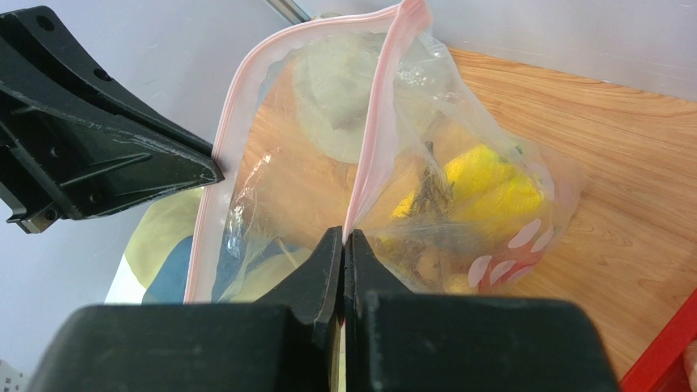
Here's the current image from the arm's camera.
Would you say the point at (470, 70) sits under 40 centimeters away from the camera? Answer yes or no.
no
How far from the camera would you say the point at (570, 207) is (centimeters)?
About 36.7 centimeters from the camera.
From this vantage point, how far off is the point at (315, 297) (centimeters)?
Close to 7.8 centimeters.
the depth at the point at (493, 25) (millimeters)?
About 412 millimeters from the camera.
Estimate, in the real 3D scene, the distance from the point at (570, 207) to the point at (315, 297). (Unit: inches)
Best guess: 14.5 inches.
